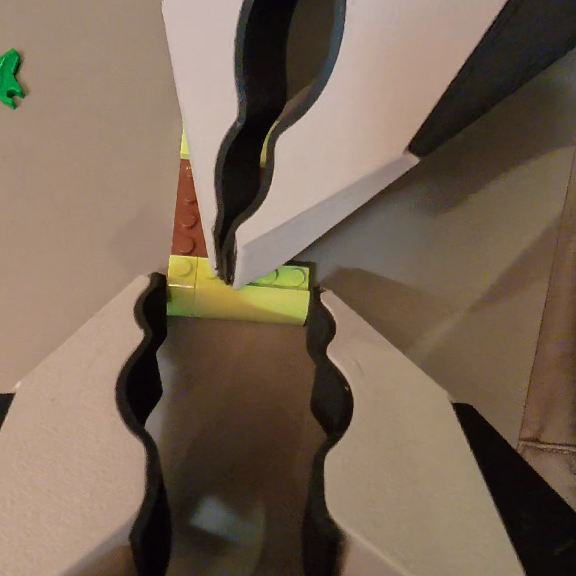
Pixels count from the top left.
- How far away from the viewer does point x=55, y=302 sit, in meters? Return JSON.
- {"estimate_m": 0.144}
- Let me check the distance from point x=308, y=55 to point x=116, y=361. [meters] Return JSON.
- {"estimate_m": 0.130}
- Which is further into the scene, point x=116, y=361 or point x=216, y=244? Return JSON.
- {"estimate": "point x=216, y=244"}
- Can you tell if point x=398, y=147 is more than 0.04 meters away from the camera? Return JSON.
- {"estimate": true}
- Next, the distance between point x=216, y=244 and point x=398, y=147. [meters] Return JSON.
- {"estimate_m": 0.052}
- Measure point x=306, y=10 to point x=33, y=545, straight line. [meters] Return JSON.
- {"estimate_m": 0.183}
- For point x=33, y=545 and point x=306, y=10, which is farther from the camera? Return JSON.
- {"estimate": "point x=306, y=10"}
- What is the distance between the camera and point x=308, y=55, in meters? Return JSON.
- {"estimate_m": 0.184}
